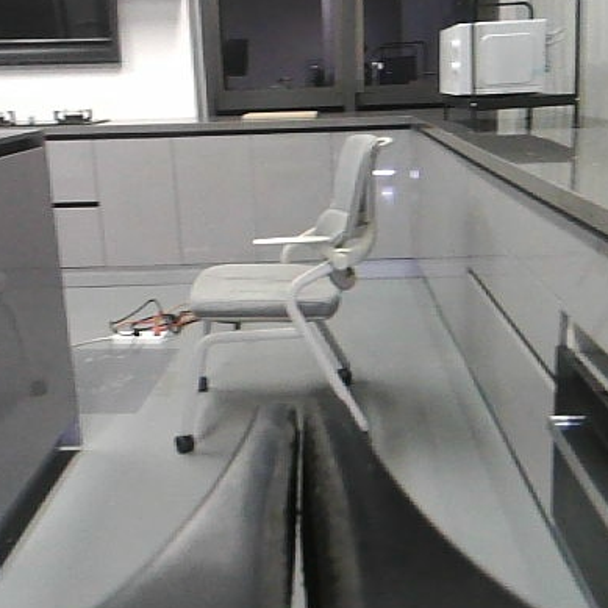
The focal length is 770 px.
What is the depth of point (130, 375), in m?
2.83
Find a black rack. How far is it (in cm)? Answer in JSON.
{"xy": [521, 102], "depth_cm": 264.6}
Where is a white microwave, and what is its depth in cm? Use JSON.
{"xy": [485, 55], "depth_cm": 270.3}
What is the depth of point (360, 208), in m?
2.19
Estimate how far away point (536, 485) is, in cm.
177.6
